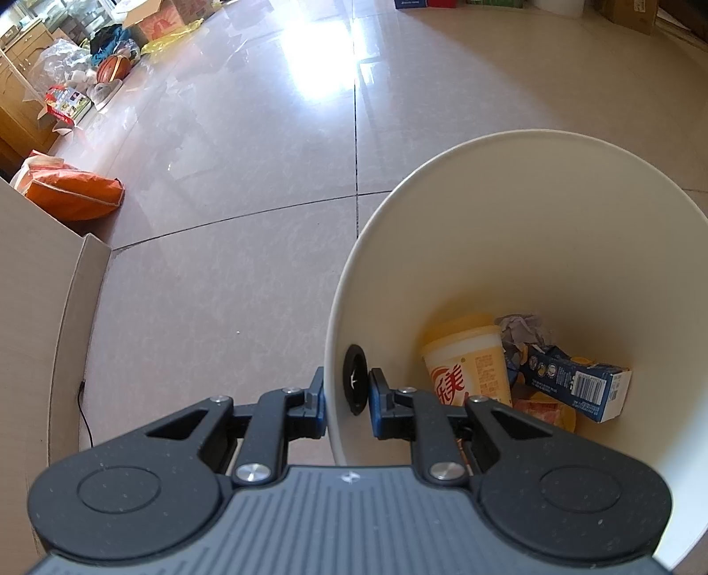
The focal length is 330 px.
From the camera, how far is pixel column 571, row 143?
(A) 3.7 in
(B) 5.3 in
B

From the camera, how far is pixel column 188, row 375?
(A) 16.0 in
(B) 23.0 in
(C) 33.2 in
A

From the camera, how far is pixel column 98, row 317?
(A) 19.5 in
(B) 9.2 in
A

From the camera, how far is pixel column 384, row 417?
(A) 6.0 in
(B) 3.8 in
B

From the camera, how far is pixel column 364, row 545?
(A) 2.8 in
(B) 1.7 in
B

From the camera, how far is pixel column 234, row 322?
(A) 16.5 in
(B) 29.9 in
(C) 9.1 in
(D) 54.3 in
A

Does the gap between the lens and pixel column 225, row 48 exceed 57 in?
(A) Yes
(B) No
B

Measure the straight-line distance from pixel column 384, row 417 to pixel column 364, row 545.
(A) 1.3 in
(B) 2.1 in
B

